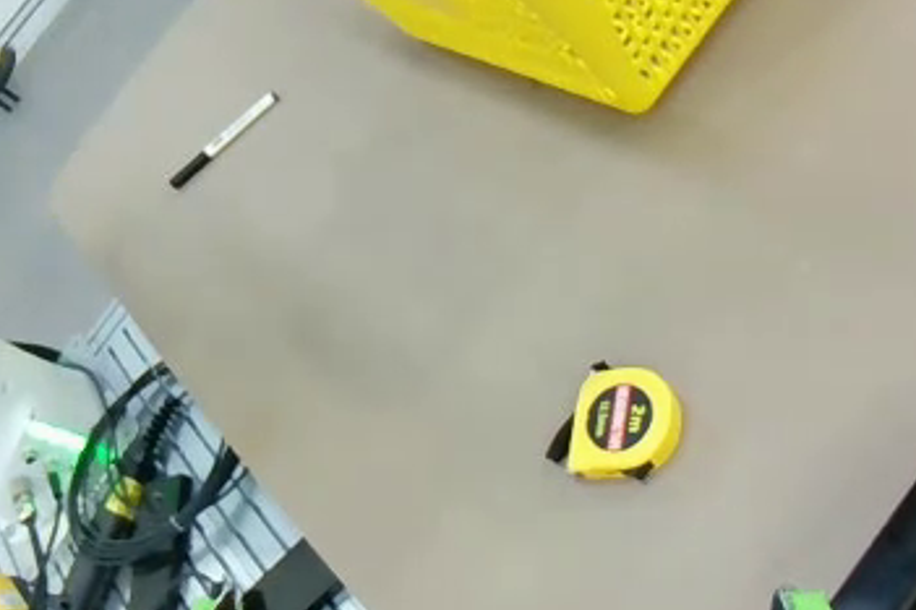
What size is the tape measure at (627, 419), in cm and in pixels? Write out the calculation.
Actual size ≈ 6.4 cm
Opposite edges: (596, 479), (652, 373)
Apparent size = √((652 - 596)² + (479 - 373)²) = 120 px
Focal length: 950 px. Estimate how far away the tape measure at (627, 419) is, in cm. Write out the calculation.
Distance from the camera = focal length · actual size / apparent size = 950 · 6.4 / 120 = 50.7 cm
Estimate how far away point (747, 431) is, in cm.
48.4
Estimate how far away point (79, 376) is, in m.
1.040
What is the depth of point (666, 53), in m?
0.589
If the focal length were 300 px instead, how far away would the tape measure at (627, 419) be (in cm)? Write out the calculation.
Distance from the camera = focal length · actual size / apparent size = 300 · 6.4 / 120 = 16.0 cm
